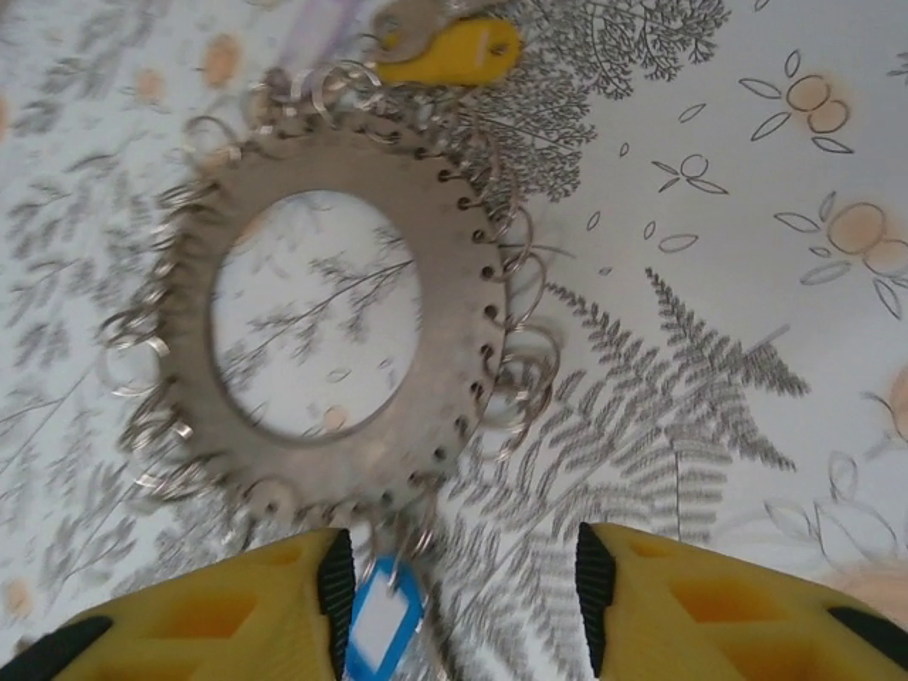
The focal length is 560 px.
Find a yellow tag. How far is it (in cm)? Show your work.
Location: (474, 53)
Edges: (447, 27), (447, 84)
Span in pixels = 84 − 27 = 57 px
Physical span ≈ 1.9 cm
Depth = focal length × physical span / span in pixels = 560 × 1.9 / 57 = 18.7 cm
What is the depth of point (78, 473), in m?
0.225
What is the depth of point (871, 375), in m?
0.131
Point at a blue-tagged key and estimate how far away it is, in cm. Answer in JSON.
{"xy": [389, 610], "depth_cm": 16.9}
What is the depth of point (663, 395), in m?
0.148
